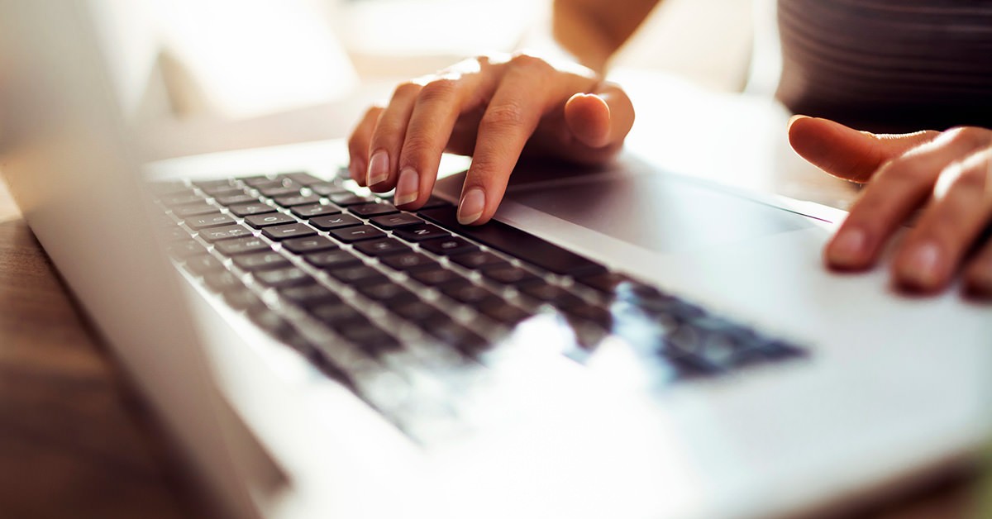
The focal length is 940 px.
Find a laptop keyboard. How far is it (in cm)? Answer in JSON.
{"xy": [423, 292], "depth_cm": 33.5}
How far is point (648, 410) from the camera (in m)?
0.266
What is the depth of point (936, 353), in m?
0.287
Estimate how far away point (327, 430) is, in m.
0.263
